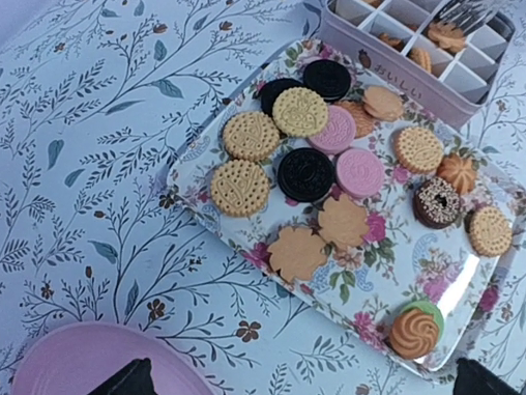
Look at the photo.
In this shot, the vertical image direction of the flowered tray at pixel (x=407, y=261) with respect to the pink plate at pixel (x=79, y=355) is up.
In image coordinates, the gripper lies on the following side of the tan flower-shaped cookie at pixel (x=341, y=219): left.
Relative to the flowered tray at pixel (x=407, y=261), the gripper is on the left.
